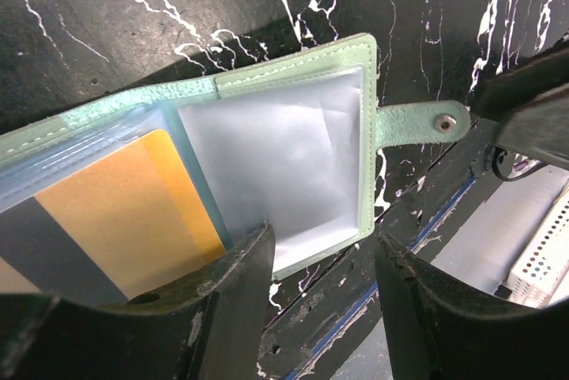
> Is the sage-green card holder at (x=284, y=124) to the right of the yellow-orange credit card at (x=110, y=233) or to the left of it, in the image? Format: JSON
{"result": "right"}
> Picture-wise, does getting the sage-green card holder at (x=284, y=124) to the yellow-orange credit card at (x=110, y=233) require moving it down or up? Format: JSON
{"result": "down"}
